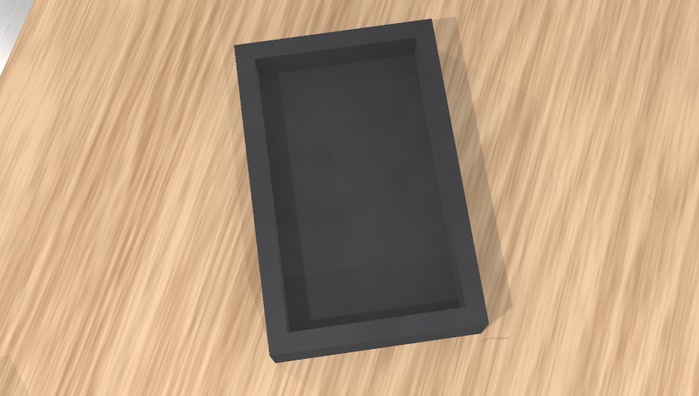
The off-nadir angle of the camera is 17 deg.
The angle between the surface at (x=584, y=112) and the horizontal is 0 deg.
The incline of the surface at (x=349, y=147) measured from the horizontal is 0 deg.
